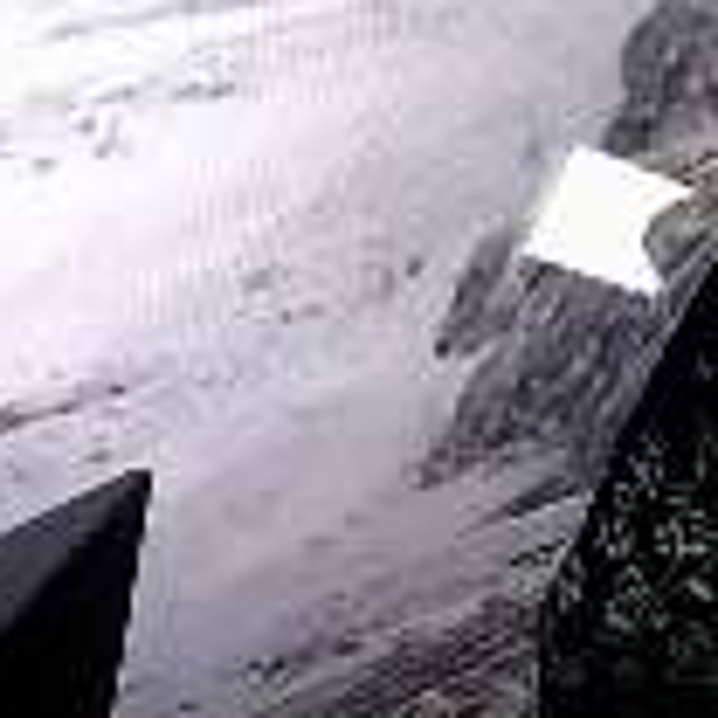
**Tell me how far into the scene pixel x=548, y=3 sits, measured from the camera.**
Approx. 0.271m.

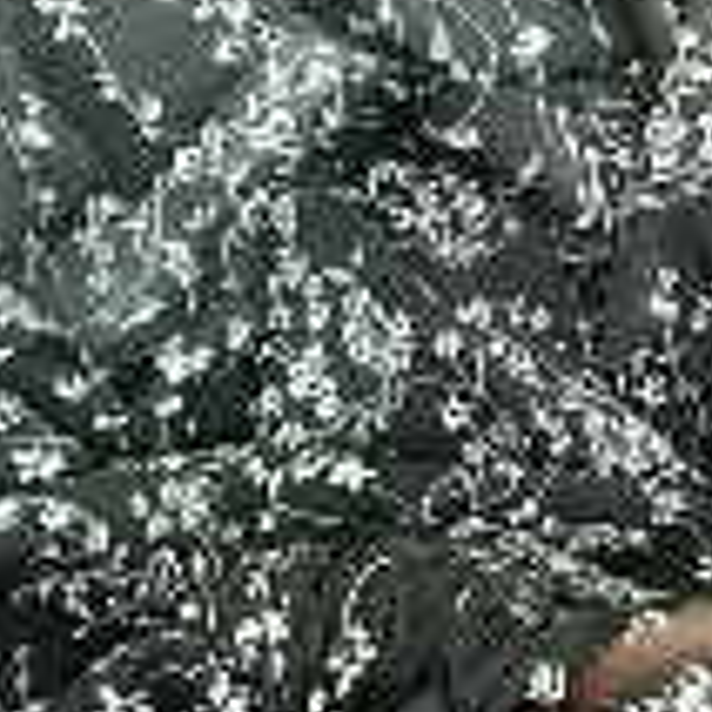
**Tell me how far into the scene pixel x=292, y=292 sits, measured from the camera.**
Approx. 0.362m.

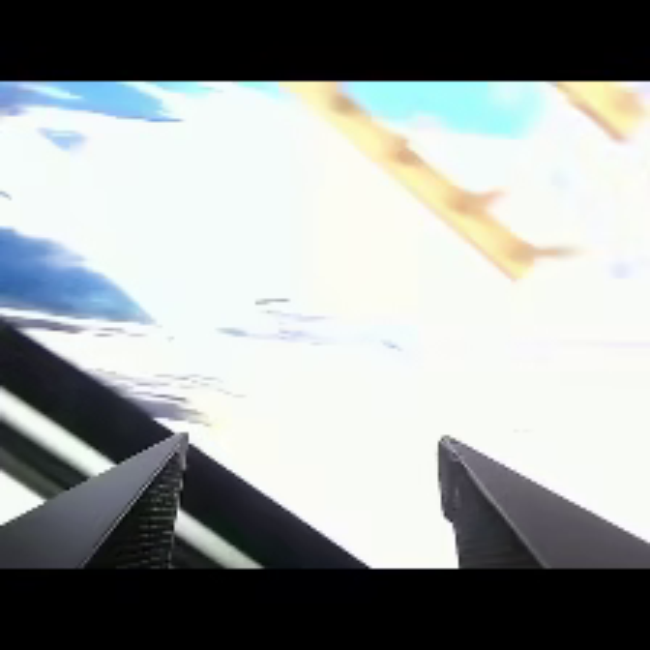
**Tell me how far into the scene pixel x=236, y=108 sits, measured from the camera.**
Approx. 0.382m.

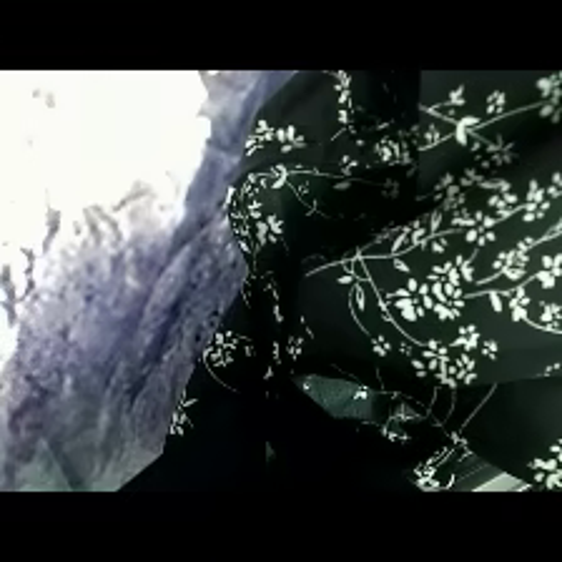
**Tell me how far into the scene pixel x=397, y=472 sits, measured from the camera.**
Approx. 0.122m.

